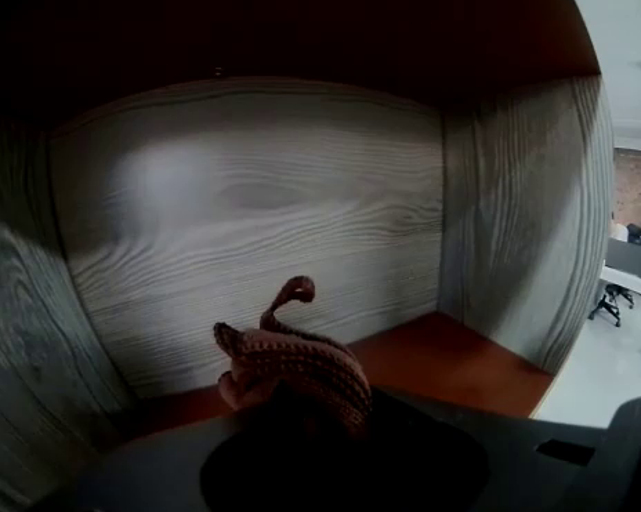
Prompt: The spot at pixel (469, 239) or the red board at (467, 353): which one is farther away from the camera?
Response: the spot at pixel (469, 239)

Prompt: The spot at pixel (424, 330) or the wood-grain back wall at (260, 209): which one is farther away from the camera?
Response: the spot at pixel (424, 330)

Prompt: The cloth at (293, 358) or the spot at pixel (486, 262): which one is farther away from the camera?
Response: the spot at pixel (486, 262)

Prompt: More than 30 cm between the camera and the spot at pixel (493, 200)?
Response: no

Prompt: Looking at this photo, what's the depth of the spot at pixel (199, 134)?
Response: around 11.1 cm

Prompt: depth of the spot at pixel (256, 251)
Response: around 13.7 cm

